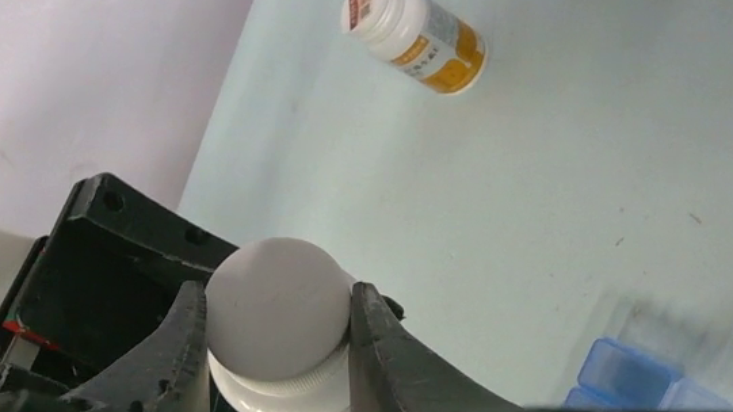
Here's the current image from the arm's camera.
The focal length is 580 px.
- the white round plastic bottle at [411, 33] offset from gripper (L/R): Right: 7.6 cm.
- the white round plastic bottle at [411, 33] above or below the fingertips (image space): Above.
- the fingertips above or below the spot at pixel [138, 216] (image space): Below.
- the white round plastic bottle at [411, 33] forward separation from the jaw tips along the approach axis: 24.8 cm.
